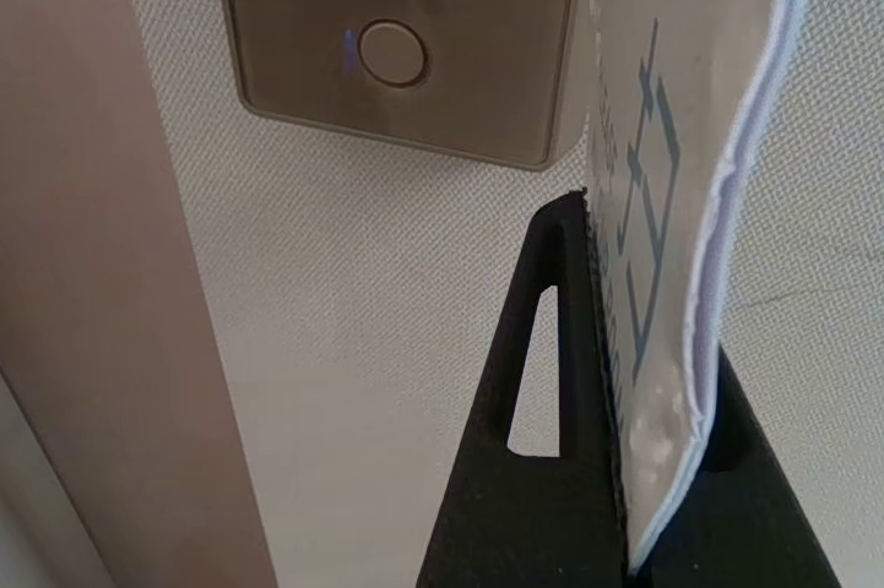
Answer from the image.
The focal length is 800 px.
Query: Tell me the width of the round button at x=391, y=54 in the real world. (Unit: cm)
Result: ~1.5 cm.
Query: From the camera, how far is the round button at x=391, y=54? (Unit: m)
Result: ~0.161 m.
